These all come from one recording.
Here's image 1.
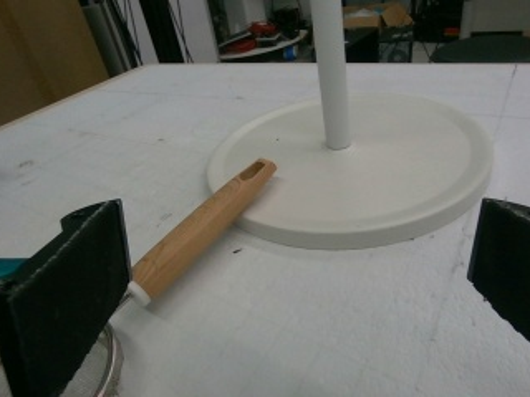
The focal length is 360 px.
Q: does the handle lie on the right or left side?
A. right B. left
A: B.
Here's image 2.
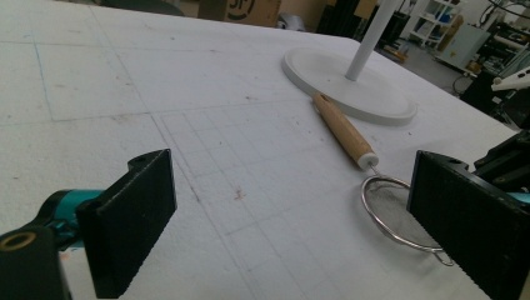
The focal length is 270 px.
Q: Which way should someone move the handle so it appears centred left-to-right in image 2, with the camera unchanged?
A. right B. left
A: B.
